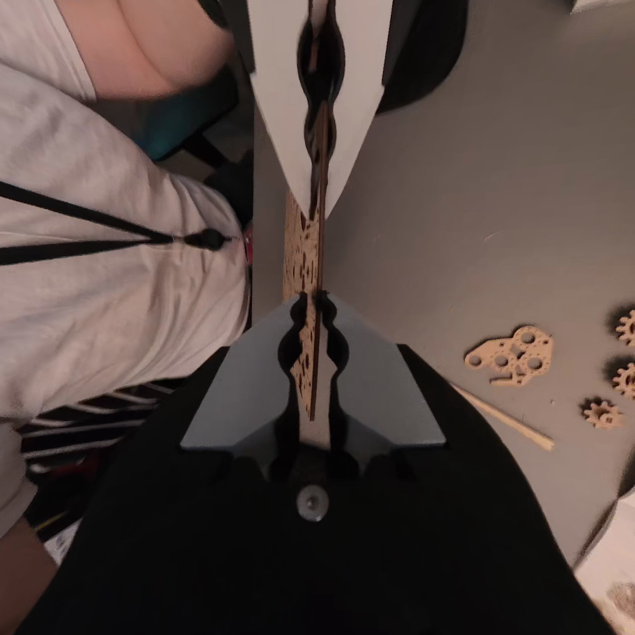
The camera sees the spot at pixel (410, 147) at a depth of 24 cm.
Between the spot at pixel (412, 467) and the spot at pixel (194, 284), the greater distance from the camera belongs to the spot at pixel (194, 284).
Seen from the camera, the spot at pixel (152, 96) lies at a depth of 34 cm.
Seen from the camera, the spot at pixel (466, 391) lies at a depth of 25 cm.
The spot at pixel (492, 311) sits 23 cm from the camera.
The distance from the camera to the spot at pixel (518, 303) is 23 cm.
